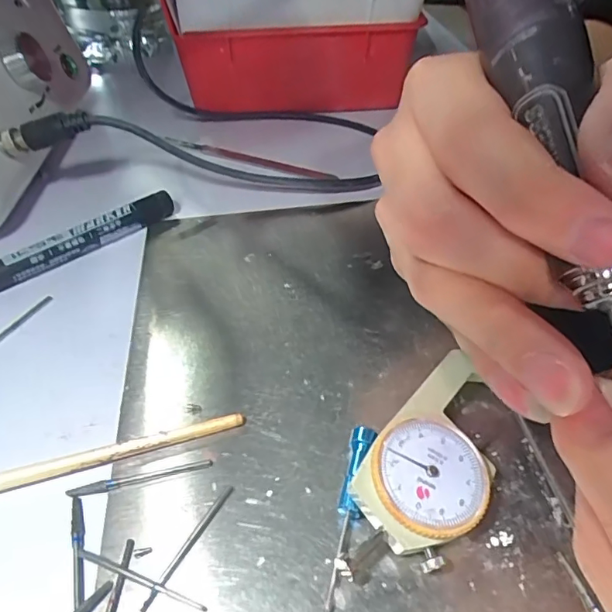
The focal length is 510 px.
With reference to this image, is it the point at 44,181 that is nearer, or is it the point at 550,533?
the point at 550,533

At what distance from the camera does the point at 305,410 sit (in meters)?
0.200

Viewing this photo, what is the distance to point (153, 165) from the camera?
34.8 centimetres

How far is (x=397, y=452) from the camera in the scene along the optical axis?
0.166 metres

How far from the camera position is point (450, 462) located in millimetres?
167

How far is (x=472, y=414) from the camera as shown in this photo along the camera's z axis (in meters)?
0.197

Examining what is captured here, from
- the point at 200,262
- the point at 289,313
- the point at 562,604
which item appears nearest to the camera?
the point at 562,604

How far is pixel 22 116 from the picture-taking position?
0.315m

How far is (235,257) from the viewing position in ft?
0.888

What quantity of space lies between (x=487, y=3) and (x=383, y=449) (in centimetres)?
13.7

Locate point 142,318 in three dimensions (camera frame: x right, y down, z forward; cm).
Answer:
(-7.7, 0.6, 24.1)

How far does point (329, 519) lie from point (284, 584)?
24mm

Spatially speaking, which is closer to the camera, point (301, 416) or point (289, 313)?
point (301, 416)

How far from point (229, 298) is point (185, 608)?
13.6 centimetres

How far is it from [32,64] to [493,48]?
0.297 meters

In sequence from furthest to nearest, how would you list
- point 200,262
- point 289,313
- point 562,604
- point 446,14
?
point 446,14
point 200,262
point 289,313
point 562,604

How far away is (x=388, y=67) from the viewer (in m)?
0.371

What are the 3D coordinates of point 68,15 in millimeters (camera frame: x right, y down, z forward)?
(-224, -275, 485)

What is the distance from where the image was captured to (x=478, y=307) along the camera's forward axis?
136mm

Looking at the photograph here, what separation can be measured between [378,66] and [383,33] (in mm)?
22

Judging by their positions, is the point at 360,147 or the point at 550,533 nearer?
the point at 550,533

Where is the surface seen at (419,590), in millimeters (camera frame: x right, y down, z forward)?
(34, 85, 153)

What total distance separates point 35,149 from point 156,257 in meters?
0.094
